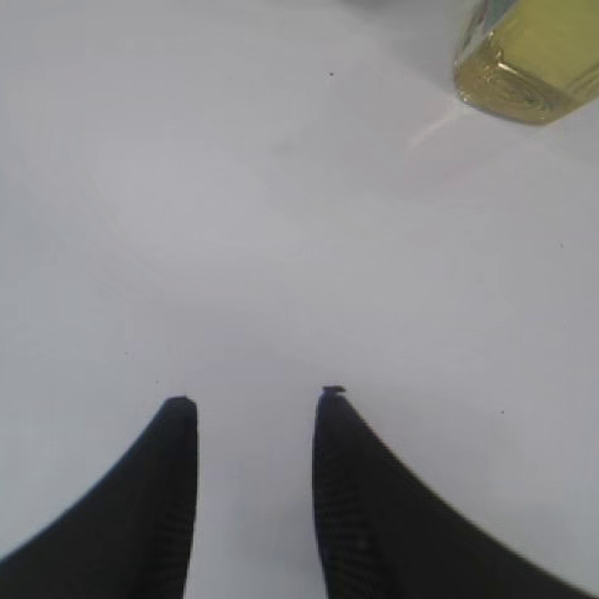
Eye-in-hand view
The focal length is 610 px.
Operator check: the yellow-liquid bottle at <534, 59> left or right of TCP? For the yellow-liquid bottle at <534, 59>, it's right.
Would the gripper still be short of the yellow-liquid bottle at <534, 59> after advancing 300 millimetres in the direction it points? No
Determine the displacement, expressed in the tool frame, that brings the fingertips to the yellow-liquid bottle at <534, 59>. The gripper should go 117 millimetres to the right, 66 millimetres up and 172 millimetres forward.
